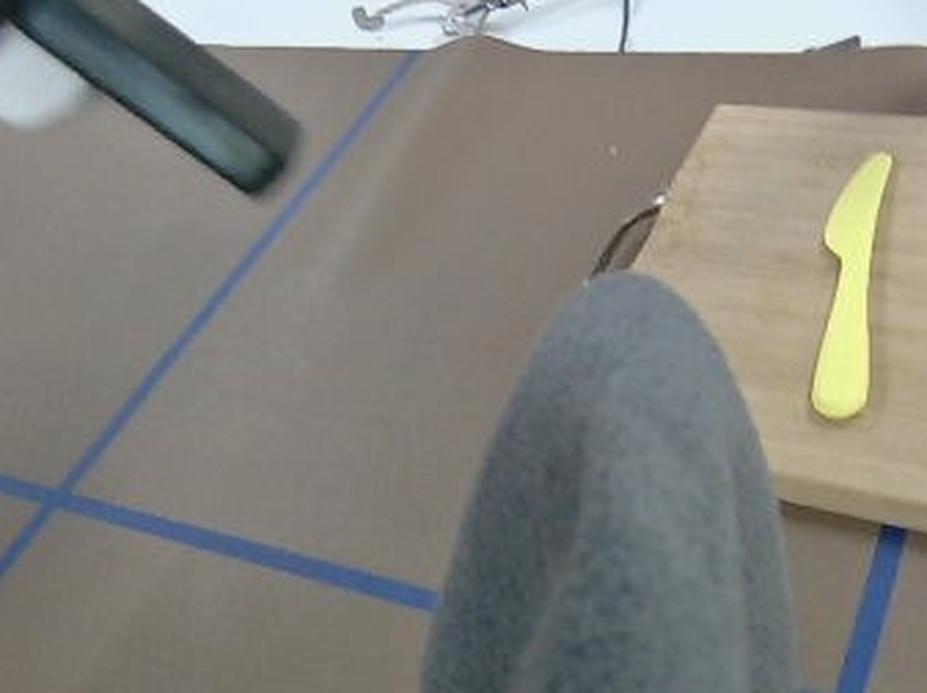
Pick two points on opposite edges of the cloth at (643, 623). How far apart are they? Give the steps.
Real span: about 5.6 cm
Edge pixels: (430, 646), (789, 608)
Apparent span = sqrt((789 - 430)^2 + (646 - 608)^2) = 361 px
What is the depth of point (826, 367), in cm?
53.6
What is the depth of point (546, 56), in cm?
82.1
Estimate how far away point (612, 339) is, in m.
0.181
